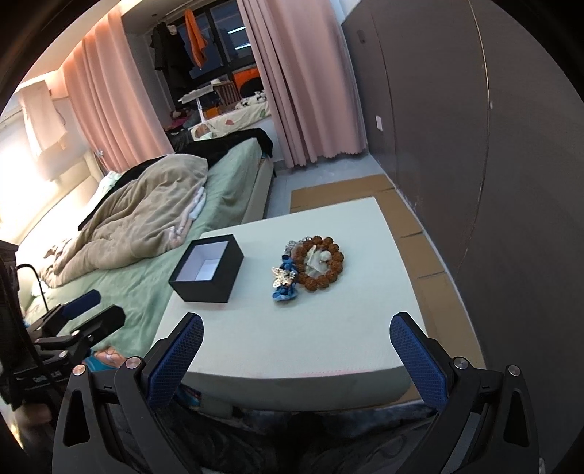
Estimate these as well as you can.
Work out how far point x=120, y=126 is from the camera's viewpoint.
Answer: 1435mm
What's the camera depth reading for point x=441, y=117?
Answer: 545mm
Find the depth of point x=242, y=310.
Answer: 348mm
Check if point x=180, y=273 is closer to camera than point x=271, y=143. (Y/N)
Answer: Y
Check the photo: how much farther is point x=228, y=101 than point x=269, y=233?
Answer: 1593mm
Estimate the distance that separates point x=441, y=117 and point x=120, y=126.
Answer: 2482mm
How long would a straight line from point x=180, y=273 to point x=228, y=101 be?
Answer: 2491mm
